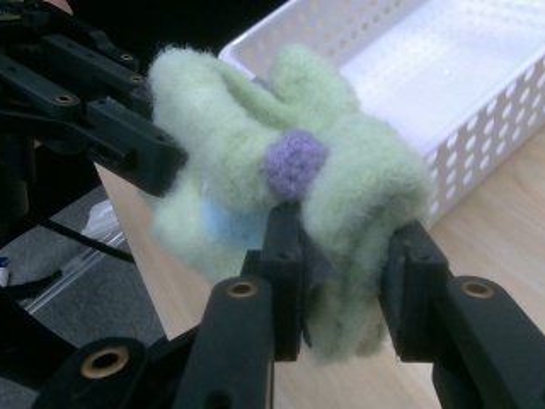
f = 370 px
Question: For this photo, is the green cloth at pixel x=361, y=195 or the surface at x=242, y=108 closer to the camera? Write "can't see it" for anything that's not in the picture.
Answer: The green cloth at pixel x=361, y=195.

